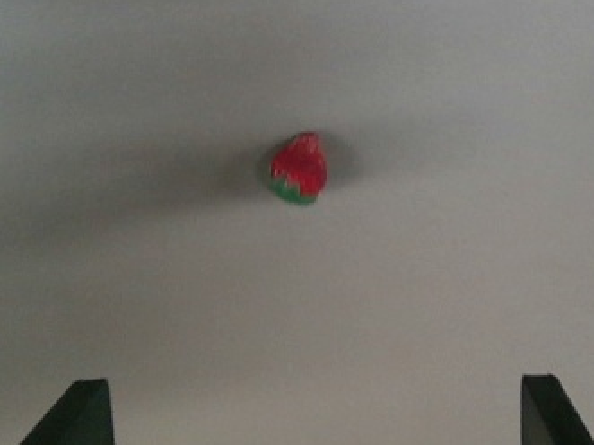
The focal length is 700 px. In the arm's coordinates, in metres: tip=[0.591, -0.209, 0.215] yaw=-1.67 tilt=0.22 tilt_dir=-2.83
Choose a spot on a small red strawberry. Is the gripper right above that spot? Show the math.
Small red strawberry: at (300, 164)
Going straight down, the gripper lands at: (301, 118)
Gap right in the image ≈ -0.002 m
Gap up in the image ≈ -0.018 m
Image right, in the arm's axes = (cos(yaw), sin(yaw)) = (cos(-1.67), sin(-1.67)) = (-0.099, -0.995)
Image up, in the arm's axes = (-sin(yaw), cos(yaw)) = (0.995, -0.099)
Move = gap right × image right + gap up × image up = -0.002 × (-0.099, -0.995) + (-0.018) × (0.995, -0.099) = (-0.018, 0.004) m
New position = tip + move = (0.591, -0.209) + (-0.018, 0.004) = (0.573, -0.205) m
Distance to move = √((-0.018)² + 0.004²) = 0.018 m
Lined up (within 0.02 m)? 0.018 < 0.02, so yes
